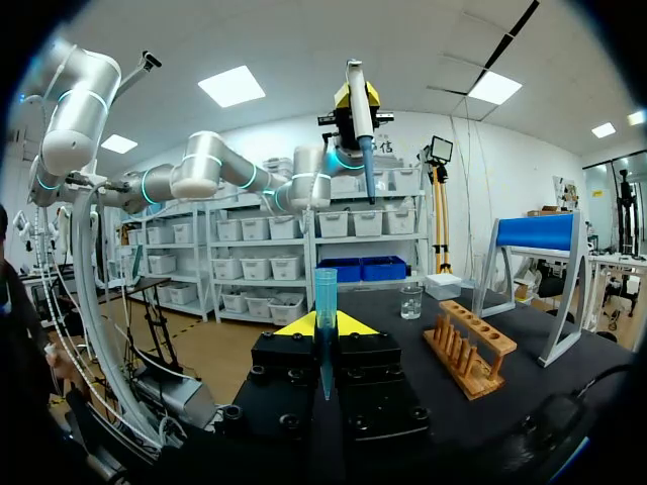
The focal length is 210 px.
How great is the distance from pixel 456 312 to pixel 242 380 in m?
1.461

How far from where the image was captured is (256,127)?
2654mm

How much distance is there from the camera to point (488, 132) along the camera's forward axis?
2327 mm

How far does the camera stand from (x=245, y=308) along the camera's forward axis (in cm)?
222.3

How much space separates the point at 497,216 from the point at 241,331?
11.881 feet

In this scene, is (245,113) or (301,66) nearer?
(301,66)

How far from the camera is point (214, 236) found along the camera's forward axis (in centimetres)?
243.8

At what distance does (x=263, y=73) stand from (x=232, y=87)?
37.9 cm

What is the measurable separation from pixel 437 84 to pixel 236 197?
2.643m

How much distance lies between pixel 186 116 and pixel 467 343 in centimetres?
333.9

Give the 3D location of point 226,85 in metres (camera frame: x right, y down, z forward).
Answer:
(-1.067, -1.594, 1.652)

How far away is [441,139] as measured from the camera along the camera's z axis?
1596 mm

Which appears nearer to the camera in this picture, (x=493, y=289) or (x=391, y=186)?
(x=391, y=186)

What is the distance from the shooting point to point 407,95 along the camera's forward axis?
6.798ft

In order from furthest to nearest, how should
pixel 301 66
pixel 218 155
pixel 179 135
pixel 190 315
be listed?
pixel 179 135
pixel 190 315
pixel 301 66
pixel 218 155

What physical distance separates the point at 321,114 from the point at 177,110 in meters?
1.999

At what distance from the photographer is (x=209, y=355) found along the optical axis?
1434mm

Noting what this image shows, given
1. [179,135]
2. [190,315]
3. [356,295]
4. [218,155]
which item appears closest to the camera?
[218,155]

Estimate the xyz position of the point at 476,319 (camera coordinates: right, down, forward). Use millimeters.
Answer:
(265, 149, 290)

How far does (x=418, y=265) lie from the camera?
93.38 inches

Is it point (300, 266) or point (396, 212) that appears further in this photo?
point (300, 266)

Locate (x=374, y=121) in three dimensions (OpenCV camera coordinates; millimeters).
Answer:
(82, -201, 331)

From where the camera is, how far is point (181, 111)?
194.0 centimetres
